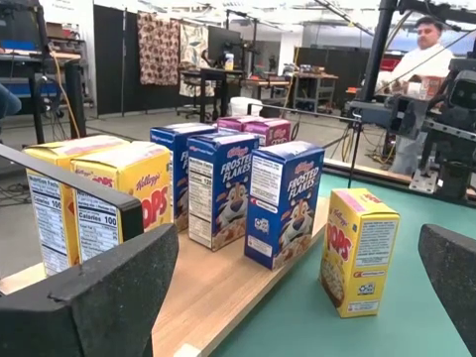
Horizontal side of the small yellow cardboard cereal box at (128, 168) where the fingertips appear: right
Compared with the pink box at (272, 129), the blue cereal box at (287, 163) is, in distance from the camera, closer.
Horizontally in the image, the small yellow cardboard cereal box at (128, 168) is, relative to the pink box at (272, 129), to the left.
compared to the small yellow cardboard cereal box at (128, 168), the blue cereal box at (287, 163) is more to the right in this shot.
